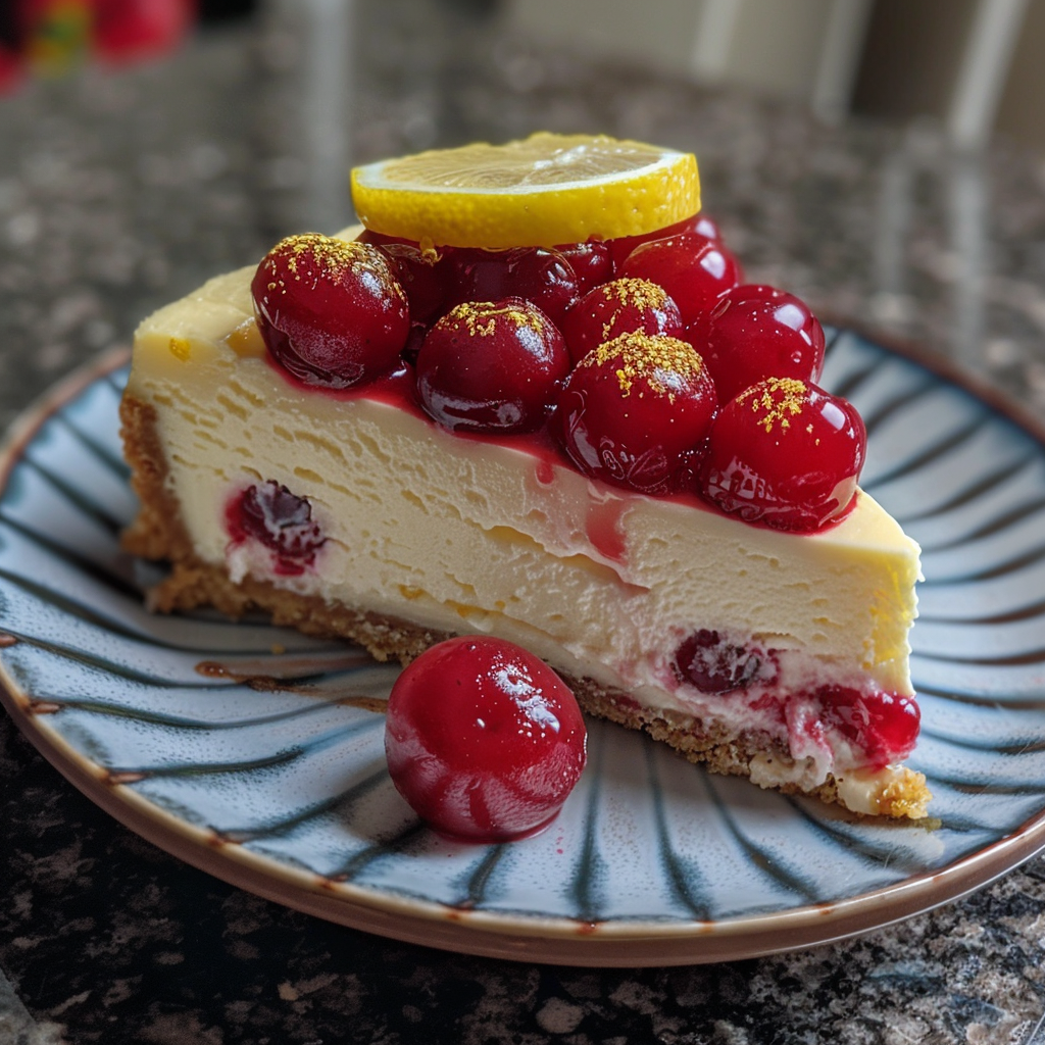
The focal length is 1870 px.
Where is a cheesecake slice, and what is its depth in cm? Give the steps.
Position in the image: (523, 559)
Endpoints: (128, 415), (911, 703)
Apparent size = sqrt((911 - 128)**2 + (703 - 415)**2) = 834 px
Physical size ~ 10.5 cm
Distance = focal length * physical size / apparent size = 1870 * 10.5 / 834 = 23.5 cm
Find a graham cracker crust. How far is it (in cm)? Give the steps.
Position in the image: (408, 639)
Endpoints: (139, 519), (923, 814)
Apparent size = sqrt((923 - 139)**2 + (814 - 519)**2) = 838 px
Physical size ~ 11.1 cm
Distance = focal length * physical size / apparent size = 1870 * 11.1 / 838 = 24.8 cm
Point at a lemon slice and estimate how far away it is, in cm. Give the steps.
Position in the image: (528, 192)
Endpoints: (352, 199), (697, 183)
Apparent size = sqrt((697 - 352)**2 + (199 - 183)**2) = 345 px
Physical size ~ 4.3 cm
Distance = focal length * physical size / apparent size = 1870 * 4.3 / 345 = 23.3 cm
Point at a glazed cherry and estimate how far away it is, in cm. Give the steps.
Position in the image: (483, 740)
Endpoints: (423, 654), (546, 826)
Apparent size = sqrt((546 - 423)**2 + (826 - 654)**2) = 211 px
Physical size ~ 2.3 cm
Distance = focal length * physical size / apparent size = 1870 * 2.3 / 211 = 20.4 cm
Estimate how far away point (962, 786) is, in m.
0.217
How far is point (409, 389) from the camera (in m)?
0.233
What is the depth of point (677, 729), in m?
0.232
